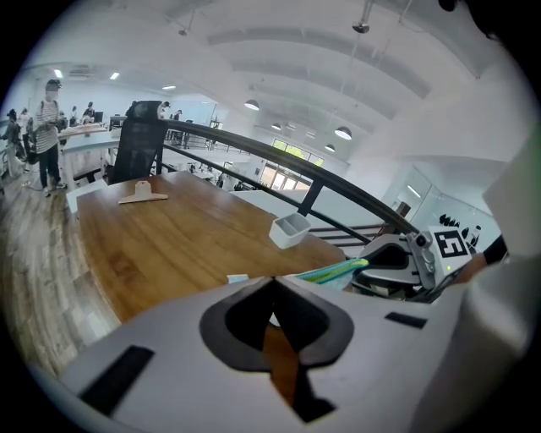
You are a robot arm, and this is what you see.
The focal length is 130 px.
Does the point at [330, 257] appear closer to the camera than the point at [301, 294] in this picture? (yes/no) No
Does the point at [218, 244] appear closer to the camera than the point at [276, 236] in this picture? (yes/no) Yes
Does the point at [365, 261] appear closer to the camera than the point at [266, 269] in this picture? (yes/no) Yes
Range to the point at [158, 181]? ~484 mm
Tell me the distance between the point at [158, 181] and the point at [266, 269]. ~632 mm
